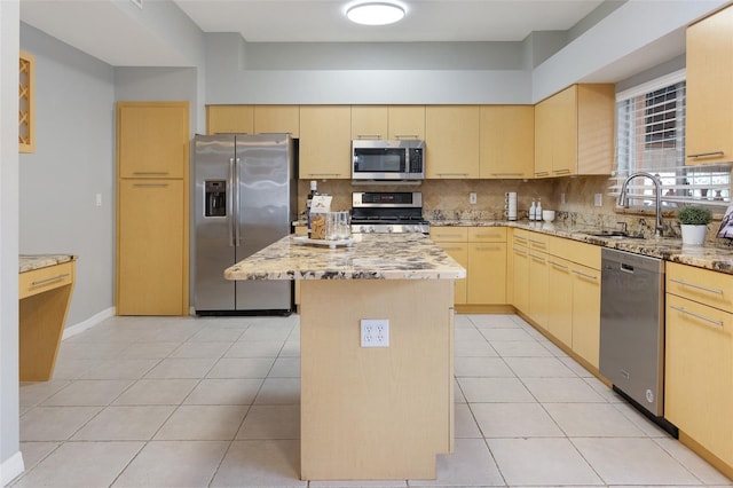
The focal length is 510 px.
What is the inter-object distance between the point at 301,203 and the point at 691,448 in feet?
13.3

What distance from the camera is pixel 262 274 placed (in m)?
1.67

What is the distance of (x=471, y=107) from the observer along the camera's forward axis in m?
5.09

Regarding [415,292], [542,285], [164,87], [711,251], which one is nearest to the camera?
[415,292]

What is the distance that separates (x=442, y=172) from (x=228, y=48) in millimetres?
2421

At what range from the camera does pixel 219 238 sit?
15.6 ft

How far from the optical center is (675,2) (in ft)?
8.90

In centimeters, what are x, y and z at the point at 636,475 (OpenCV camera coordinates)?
(107, 92, 203)

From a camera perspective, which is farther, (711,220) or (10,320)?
(711,220)

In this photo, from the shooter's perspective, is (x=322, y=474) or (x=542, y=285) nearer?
(x=322, y=474)

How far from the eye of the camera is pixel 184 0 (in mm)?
4168

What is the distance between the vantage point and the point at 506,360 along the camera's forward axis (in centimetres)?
351

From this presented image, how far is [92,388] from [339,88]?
342cm

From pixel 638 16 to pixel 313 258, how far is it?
8.34ft

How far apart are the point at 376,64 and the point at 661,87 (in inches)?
104

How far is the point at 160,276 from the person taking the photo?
484 centimetres

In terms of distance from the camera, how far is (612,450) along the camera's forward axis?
2232 mm

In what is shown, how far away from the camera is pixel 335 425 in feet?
6.41

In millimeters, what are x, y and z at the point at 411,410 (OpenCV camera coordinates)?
(173, 638, 1957)

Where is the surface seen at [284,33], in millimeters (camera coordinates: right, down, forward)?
(-794, -2037, 4957)

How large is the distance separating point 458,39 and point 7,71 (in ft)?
13.6

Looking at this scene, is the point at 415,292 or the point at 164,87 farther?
the point at 164,87

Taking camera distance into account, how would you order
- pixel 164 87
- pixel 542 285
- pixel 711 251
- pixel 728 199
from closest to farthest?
pixel 711 251 < pixel 728 199 < pixel 542 285 < pixel 164 87
